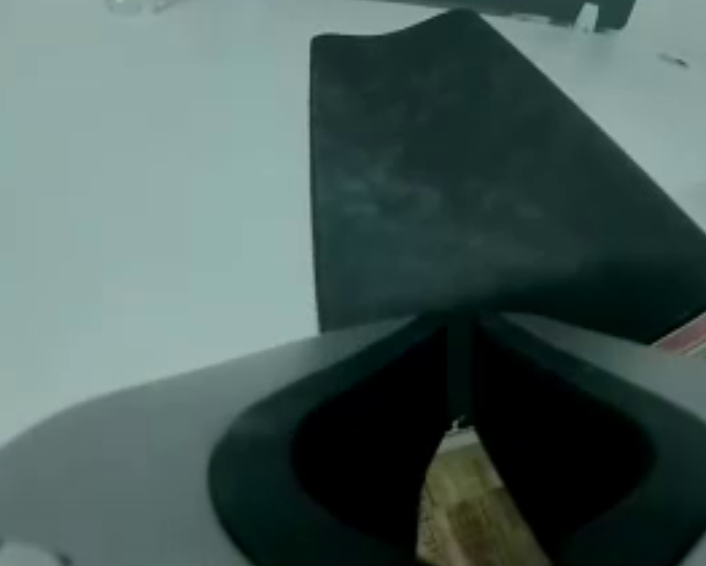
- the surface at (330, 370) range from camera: 9cm
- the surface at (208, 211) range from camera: 22cm
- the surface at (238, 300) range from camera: 19cm
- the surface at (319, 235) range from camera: 21cm
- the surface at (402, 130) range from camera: 27cm
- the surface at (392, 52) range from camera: 35cm
